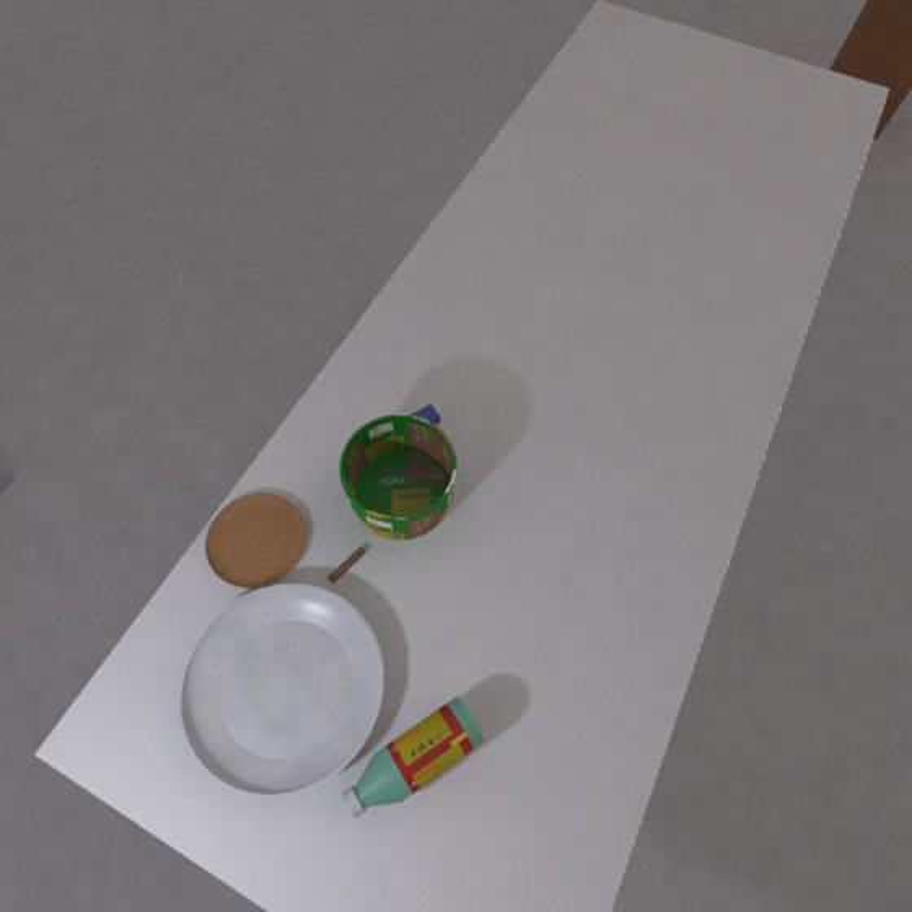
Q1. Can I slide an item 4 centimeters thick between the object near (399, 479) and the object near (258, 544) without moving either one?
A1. yes

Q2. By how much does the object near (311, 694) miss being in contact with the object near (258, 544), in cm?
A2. 2 centimeters

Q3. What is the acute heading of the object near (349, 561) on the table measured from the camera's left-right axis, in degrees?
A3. 46 degrees

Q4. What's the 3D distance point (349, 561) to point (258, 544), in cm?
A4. 13 centimeters

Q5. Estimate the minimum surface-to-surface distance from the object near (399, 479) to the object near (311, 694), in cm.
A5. 10 centimeters

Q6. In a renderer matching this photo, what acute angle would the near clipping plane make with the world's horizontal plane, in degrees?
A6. 27 degrees

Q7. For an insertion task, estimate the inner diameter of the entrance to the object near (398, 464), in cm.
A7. 14 centimeters

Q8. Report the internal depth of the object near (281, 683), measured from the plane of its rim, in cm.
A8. 3 centimeters

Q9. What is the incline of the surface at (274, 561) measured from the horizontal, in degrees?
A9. 1 degree

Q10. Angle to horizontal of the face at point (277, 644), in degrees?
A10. 0 degrees

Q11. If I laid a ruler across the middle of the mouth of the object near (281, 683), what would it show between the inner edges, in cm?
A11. 24 centimeters

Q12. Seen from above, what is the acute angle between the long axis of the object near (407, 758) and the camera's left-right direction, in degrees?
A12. 33 degrees

